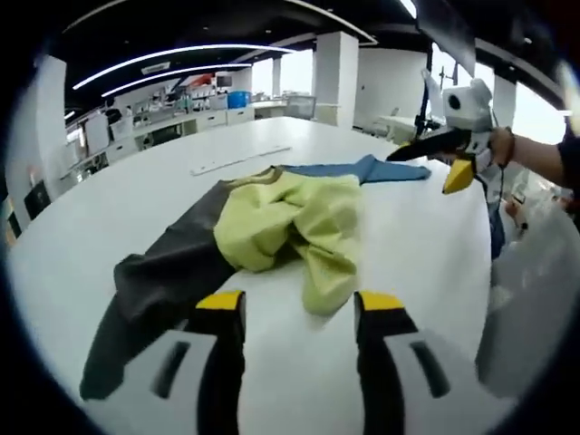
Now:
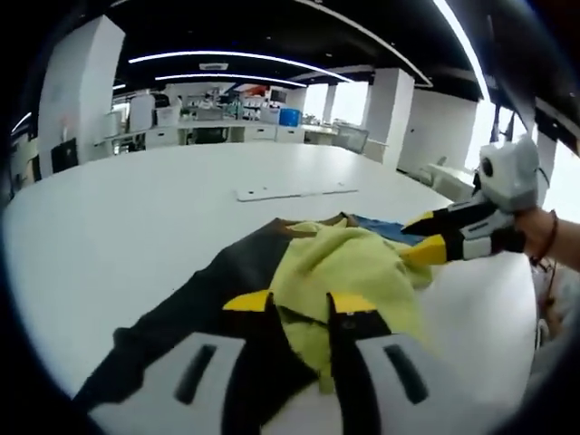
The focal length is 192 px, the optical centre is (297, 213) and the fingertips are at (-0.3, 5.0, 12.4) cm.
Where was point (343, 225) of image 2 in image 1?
[271, 173]
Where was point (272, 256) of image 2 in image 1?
[218, 204]
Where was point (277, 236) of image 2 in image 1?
[222, 191]
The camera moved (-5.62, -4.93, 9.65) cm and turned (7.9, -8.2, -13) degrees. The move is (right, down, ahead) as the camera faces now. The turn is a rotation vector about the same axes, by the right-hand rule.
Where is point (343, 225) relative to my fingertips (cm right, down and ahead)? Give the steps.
Match in image 1: (271, 173)
Lens distortion: small
Without the rotation = (271, 173) rotated by (-7.9, 8.2, 13) degrees = (305, 198)
Disparity in x = 305 - 343 = -38 px
Pixels from centre = 305 - 297 = 8 px
Depth = (focal length × move right - pixels from centre × move ahead) / disparity = (192 × (-5.62) - 8 × 9.65) / (-38) = (-1079.04 - 77.2) / (-38) = -1156.24 / (-38) = 30.4 cm
Right of the camera = (x - centre x) × depth / focal length = (343 - 297) × 30.4 / 192 = 7.3 cm
Down from the camera = (y - centre y) × depth / focal length = (225 - 213) × 30.4 / 192 = 1.9 cm
From the fingertips = (right, down, depth) - fingertips = (7.3, 1.9, 30.4) - (-0.3, 5.0, 12.4) = (7.6, -3.1, 18.0) cm
Between the fingers? no
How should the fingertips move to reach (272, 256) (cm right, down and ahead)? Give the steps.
Match in image 1: (218, 204)
Lens distortion: too large to triangulate
Depth ≈ 21.6 cm
Right of the camera ≈ -2.9 cm
Down from the camera ≈ 5.0 cm
From the fingertips = (right, down, depth) - fingertips = (-2.9, 5.0, 21.6) - (-0.3, 5.0, 12.4) = (-2.6, 0.0, 9.2) cm
Between the fingers? no
